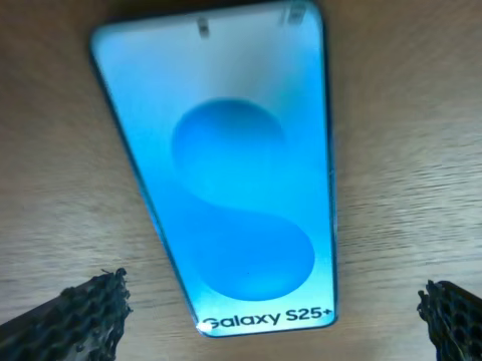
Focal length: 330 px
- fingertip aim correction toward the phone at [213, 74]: Left 0.8 inches, then up 2.3 inches.
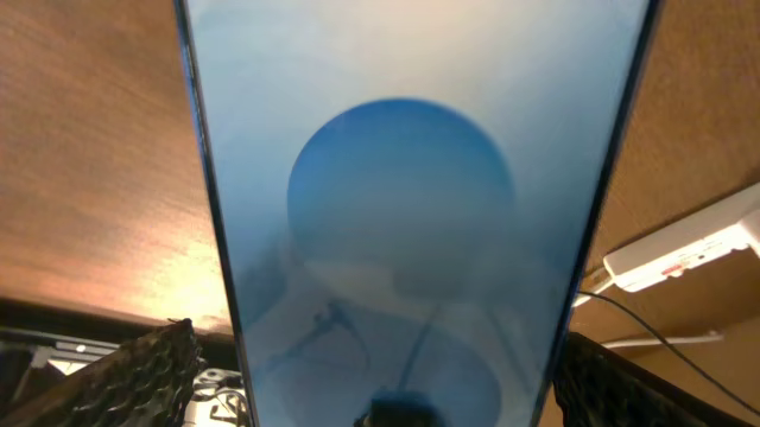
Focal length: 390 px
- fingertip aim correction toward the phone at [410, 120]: Right 0.2 inches, then up 2.3 inches.
